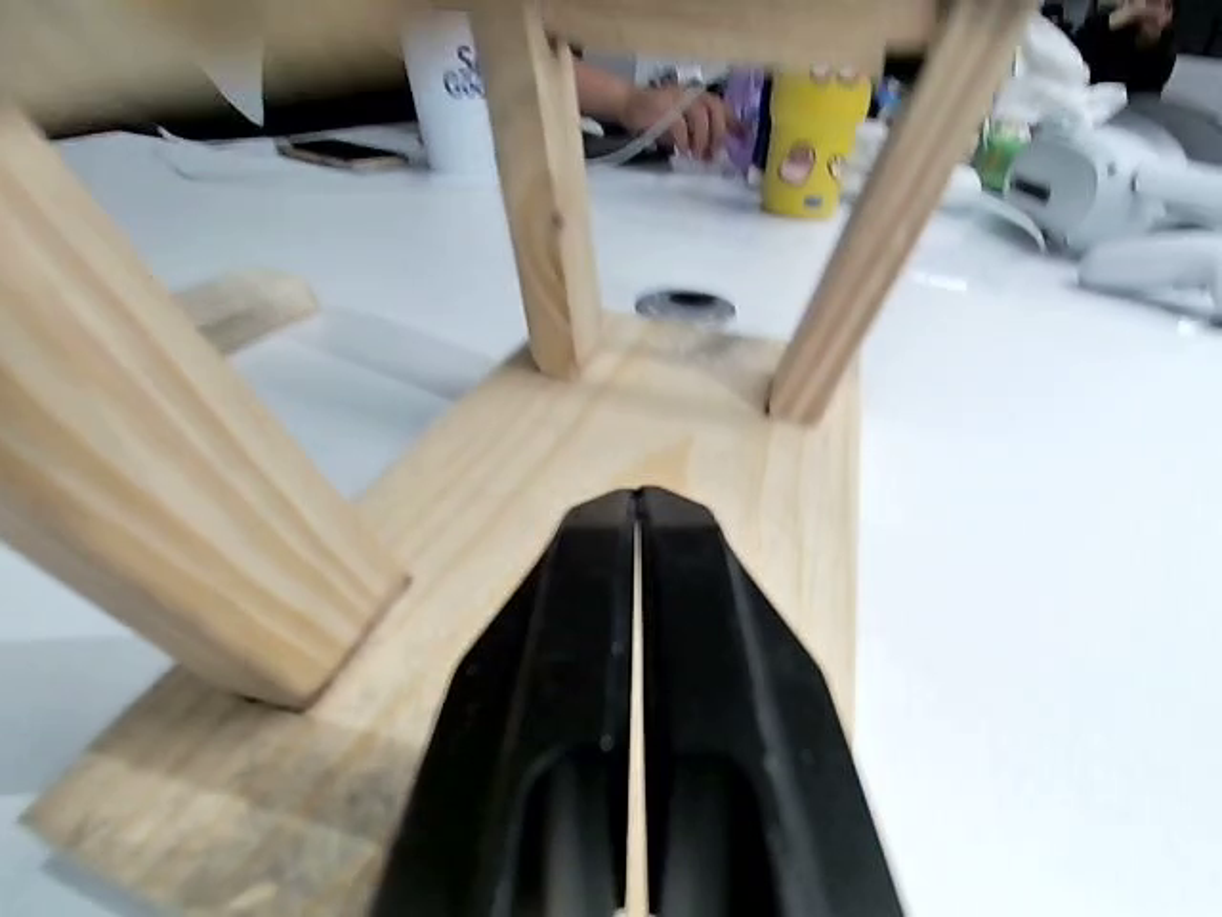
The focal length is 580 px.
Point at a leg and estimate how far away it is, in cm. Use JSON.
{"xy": [974, 52], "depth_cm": 12.9}
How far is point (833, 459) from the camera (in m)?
0.180
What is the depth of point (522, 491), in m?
0.160
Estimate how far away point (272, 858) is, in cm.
8.9
